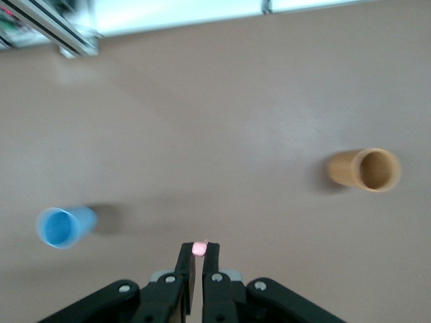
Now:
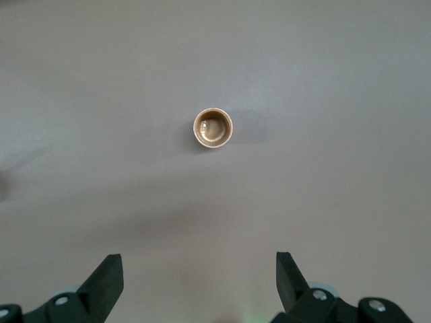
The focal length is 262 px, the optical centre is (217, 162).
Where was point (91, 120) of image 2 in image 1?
[217, 155]
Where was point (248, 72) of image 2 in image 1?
[389, 112]
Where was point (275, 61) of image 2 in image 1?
[419, 101]
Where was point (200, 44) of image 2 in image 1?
[338, 81]
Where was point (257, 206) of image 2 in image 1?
[394, 259]
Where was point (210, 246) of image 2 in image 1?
[337, 302]
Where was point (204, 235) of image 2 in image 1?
[331, 288]
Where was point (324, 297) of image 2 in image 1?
on the gripper
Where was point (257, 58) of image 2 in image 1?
[400, 98]
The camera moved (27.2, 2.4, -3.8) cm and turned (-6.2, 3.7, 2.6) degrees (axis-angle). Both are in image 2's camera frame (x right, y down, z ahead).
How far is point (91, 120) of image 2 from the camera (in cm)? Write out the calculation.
In image 1: (217, 155)
Lens distortion: small
Without the rotation = (217, 155) rotated by (6.2, -3.7, -2.6) degrees = (199, 127)
Disparity in x = 199 - 91 = 108 px
Pixels from centre = 199 - 217 = -18 px
Depth = (focal length * move right - pixels from centre * move ahead) / disparity = (262 * 27.2 - (-18) * (-3.8)) / 108 = (7126.4 - 68.4) / 108 = 7058 / 108 = 65.4 cm
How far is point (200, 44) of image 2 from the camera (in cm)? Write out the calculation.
In image 1: (338, 81)
Lens distortion: small
Without the rotation = (338, 81) rotated by (6.2, -3.7, -2.6) degrees = (318, 46)
Disparity in x = 318 - 200 = 118 px
Pixels from centre = 318 - 217 = 101 px
Depth = (focal length * move right - pixels from centre * move ahead) / disparity = (262 * 27.2 - 101 * (-3.8)) / 118 = (7126.4 - (-383.8)) / 118 = 7510.2 / 118 = 63.6 cm
